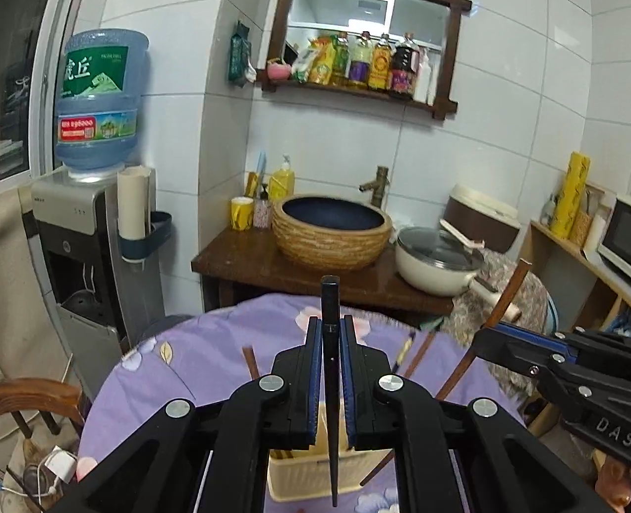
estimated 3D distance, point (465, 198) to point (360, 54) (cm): 63.9
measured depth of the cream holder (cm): 28.2
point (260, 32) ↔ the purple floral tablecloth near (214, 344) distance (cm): 110.1
